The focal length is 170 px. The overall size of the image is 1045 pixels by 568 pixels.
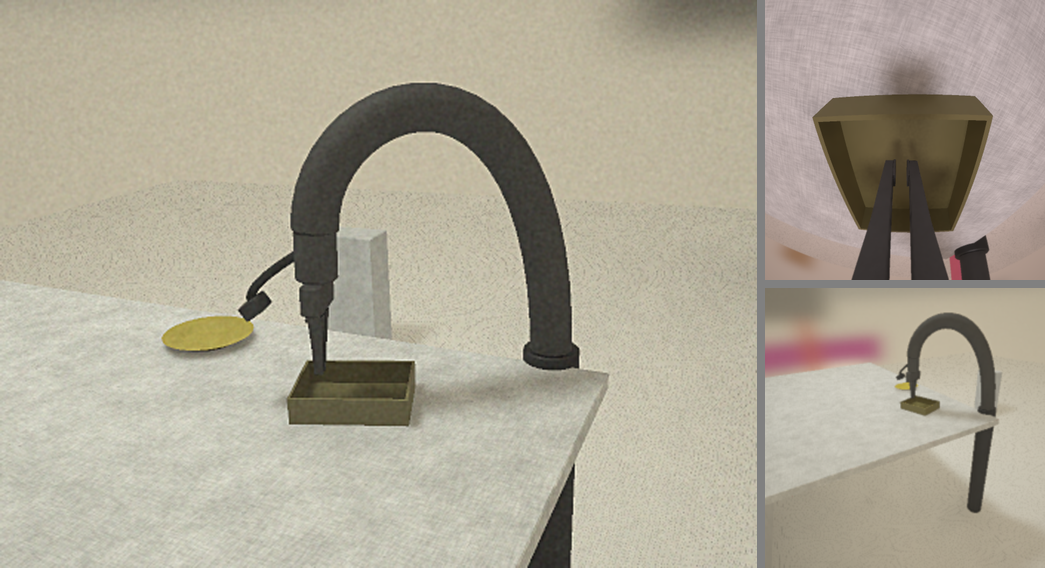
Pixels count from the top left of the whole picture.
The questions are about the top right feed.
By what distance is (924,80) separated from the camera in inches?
5.30

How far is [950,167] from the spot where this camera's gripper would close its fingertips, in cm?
8.3

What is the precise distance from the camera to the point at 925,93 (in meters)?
0.141

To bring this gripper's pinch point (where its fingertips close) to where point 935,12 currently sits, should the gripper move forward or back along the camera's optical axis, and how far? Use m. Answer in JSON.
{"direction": "back", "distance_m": 0.019}

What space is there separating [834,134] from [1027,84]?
188 mm

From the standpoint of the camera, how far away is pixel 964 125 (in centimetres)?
15.3

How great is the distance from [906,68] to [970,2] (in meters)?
0.078

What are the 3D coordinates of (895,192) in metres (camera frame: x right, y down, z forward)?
(-0.012, 0.067, 0.211)

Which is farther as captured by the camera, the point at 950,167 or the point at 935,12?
the point at 950,167

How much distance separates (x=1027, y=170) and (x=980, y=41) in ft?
0.598

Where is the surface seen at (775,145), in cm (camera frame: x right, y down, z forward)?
(-17.3, 0.7, 18.1)

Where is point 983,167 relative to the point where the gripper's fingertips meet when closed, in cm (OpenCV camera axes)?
(9.8, 1.5, 6.6)

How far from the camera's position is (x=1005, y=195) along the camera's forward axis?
22.0 cm

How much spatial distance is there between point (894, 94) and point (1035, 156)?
19.5 centimetres

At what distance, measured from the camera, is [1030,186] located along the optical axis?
0.689ft

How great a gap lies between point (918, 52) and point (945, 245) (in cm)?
38.4

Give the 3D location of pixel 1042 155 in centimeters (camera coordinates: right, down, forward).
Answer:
(18.5, 2.1, 17.5)

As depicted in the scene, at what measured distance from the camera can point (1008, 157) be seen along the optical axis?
177mm

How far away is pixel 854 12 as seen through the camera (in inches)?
4.04

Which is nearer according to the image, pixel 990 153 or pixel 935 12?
pixel 935 12

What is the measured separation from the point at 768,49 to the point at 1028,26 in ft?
0.807

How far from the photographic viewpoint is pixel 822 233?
1.077 feet

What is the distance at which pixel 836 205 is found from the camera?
0.245m
